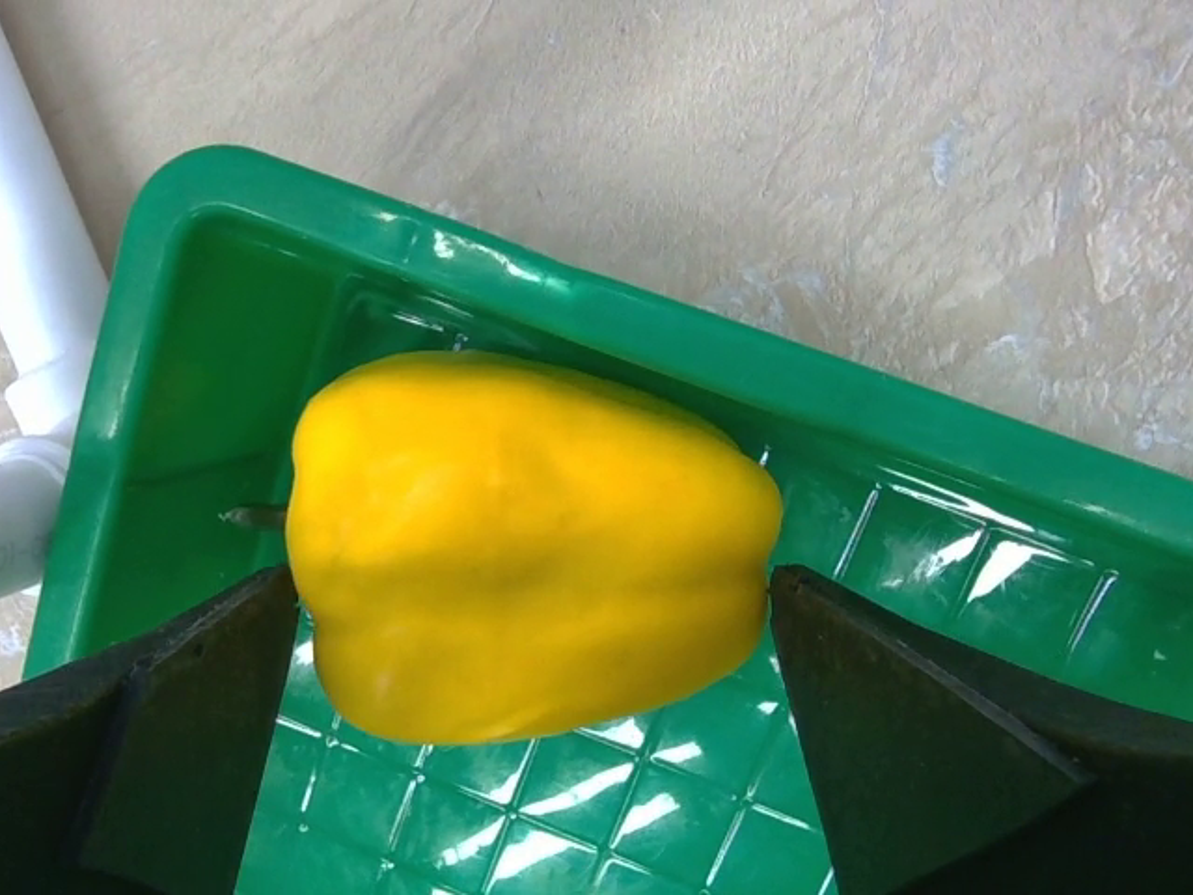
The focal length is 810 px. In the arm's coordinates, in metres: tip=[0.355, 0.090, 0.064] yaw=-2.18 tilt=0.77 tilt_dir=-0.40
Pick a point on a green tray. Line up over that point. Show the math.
Green tray: at (1102, 569)
Where the gripper would land: (534, 601)
Gap right in the picture ≈ 0.118 m
Gap up in the picture ≈ -0.001 m
Picture right, in the arm's axes = (cos(yaw), sin(yaw)) = (cos(-2.18), sin(-2.18)) = (-0.572, -0.820)
Picture up, in the arm's axes = (-sin(yaw), cos(yaw)) = (0.820, -0.572)
Move = gap right · picture right + gap up · picture up = 0.118 · (-0.572, -0.820) + (-0.001) · (0.820, -0.572) = (-0.068, -0.096) m
Goal = tip + move = (0.355, 0.090) + (-0.068, -0.096) = (0.287, -0.006) m
Length of the move = √((-0.068)² + (-0.096)²) = 0.118 m
Lined up before the move (within 0.02 m)? 0.118 ≥ 0.02, so no
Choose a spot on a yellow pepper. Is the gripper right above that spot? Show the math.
Yellow pepper: at (537, 521)
Where the gripper would land: (534, 601)
Gap right in the picture ≈ 0.005 m
Gap up in the picture ≈ 0.018 m
Picture right, in the arm's axes = (cos(yaw), sin(yaw)) = (cos(-2.18), sin(-2.18)) = (-0.572, -0.820)
Picture up, in the arm's axes = (-sin(yaw), cos(yaw)) = (0.820, -0.572)
Move = gap right · picture right + gap up · picture up = 0.005 · (-0.572, -0.820) + 0.018 · (0.820, -0.572) = (0.012, -0.014) m
Goal = tip + move = (0.355, 0.090) + (0.012, -0.014) = (0.367, 0.076) m
Length of the move = √(0.012² + (-0.014)²) = 0.018 m
Lined up (within 0.02 m)? 0.018 < 0.02, so yes
